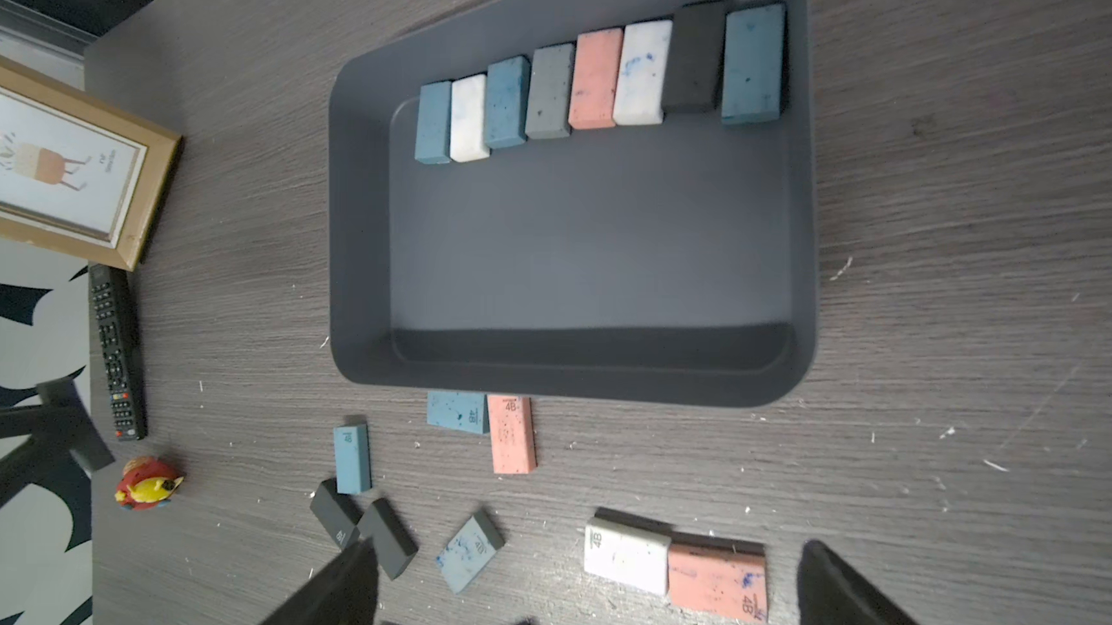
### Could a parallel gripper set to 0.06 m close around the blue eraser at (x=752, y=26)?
yes

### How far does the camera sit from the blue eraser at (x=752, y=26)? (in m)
0.196 m

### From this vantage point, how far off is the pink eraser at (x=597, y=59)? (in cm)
22.8 cm

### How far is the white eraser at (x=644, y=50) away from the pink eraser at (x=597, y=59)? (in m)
0.026 m

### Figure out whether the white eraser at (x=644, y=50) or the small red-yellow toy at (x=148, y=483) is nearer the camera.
the white eraser

